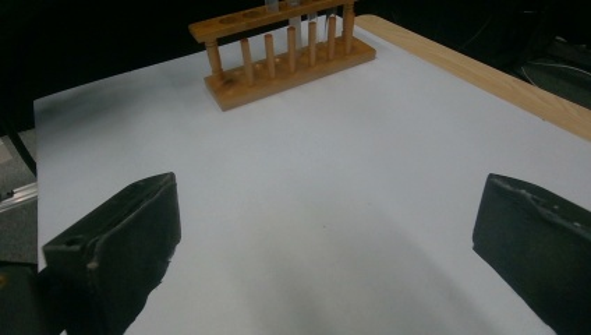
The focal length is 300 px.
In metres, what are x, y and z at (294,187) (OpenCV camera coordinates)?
(0.000, 0.020, 0.288)

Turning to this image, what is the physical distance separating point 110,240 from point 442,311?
8.56 inches

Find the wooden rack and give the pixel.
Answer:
(279, 53)

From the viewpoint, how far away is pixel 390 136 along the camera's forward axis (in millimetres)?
332

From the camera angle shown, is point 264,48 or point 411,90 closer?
point 411,90

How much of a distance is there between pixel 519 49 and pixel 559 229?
1.795 metres

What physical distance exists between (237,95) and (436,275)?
289mm

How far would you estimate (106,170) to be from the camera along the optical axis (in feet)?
1.036

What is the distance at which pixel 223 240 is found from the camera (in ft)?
0.827

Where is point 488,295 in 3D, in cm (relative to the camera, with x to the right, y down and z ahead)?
(13.6, 9.0, 21.2)

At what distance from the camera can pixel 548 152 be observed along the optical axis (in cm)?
30.3

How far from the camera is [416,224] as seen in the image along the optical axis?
0.255 metres

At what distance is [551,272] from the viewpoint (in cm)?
6.6

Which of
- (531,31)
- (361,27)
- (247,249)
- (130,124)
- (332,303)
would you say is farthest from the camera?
(531,31)

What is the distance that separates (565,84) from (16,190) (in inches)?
96.53

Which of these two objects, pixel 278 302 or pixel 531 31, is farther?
pixel 531 31

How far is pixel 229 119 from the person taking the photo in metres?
0.365

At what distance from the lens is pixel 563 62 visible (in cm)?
159.1
